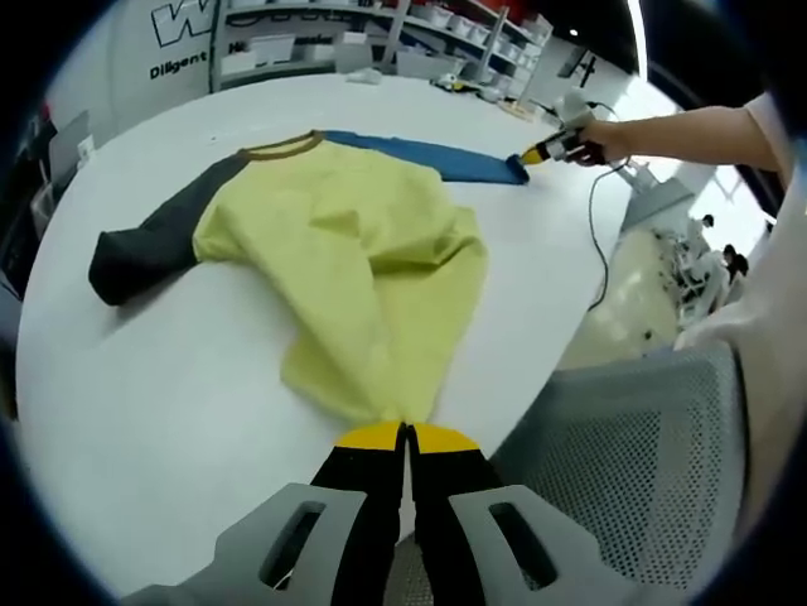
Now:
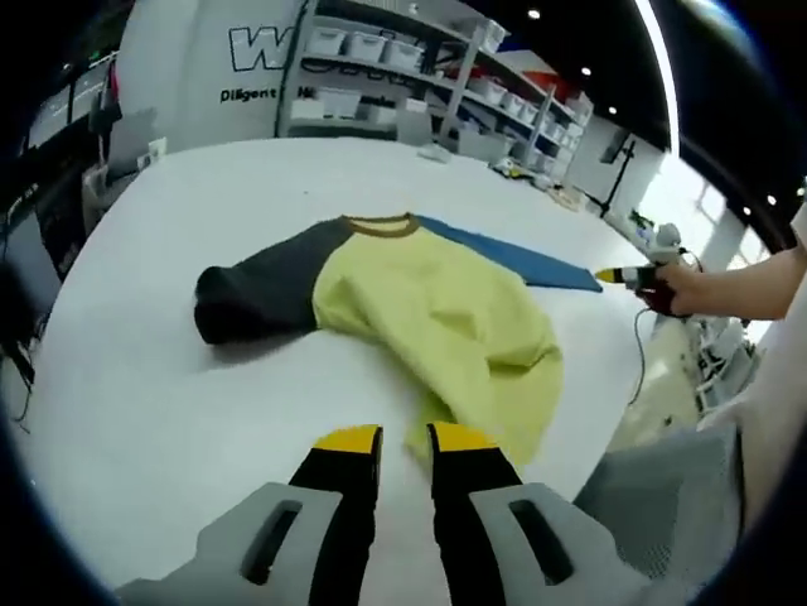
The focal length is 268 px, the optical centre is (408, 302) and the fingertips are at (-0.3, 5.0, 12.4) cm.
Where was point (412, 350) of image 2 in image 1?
[276, 263]
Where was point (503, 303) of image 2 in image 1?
[407, 199]
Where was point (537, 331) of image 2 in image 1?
[442, 219]
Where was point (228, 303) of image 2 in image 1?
[112, 261]
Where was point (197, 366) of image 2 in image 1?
[102, 330]
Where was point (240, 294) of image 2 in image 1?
[122, 250]
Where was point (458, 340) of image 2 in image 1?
[337, 243]
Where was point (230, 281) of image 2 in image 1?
[116, 240]
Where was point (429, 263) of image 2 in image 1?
[322, 173]
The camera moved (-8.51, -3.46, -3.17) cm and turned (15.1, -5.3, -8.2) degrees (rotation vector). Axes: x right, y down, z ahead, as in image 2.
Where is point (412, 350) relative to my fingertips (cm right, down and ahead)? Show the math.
Match in image 1: (276, 263)
Lens distortion: too large to triangulate
Estimated depth ≈ 21.5 cm
Right of the camera = (x - centre x) * depth / focal length = (412 - 408) * 21.5 / 268 = 0.3 cm
Down from the camera = (y - centre y) * depth / focal length = (350 - 302) * 21.5 / 268 = 3.9 cm
From the fingertips = (right, down, depth) - fingertips = (0.3, 3.9, 21.5) - (-0.3, 5.0, 12.4) = (0.6, -1.1, 9.1) cm
Between the fingers? no
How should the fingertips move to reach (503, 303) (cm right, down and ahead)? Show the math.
Match in image 1: (407, 199)
Lens distortion: small
Corrected for the turn = (407, 199) rotated by (-15.1, 5.3, 8.2) degrees = (440, 276)
Parallax in x = 440 - 503 = -63 px
Pixels from centre = 440 - 408 = 32 px
Depth = (focal length * move right - pixels from centre * move ahead) / parallax = (268 * (-8.51) - 32 * (-3.17)) / (-63) = (-2280.68 - (-101.44)) / (-63) = -2179.24 / (-63) = 34.6 cm
Right of the camera ≈ 12.8 cm
Down from the camera ≈ 0.2 cm
From the fingertips = (right, down, depth) - fingertips = (12.8, 0.2, 34.6) - (-0.3, 5.0, 12.4) = (13.1, -4.8, 22.2) cm
Between the fingers? no
